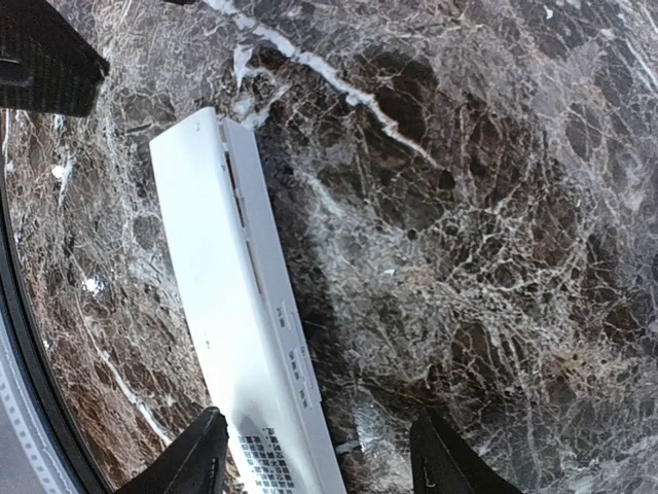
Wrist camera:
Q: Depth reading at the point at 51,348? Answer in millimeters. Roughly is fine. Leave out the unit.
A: 171
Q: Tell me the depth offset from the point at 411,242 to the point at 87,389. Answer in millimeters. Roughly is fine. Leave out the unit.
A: 51
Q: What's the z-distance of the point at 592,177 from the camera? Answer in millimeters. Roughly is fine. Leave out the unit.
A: 91
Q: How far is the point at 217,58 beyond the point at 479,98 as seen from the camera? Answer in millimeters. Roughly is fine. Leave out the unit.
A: 29
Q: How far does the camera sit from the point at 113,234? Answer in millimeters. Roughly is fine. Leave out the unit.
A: 149
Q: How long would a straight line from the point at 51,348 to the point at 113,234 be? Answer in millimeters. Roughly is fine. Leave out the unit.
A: 101
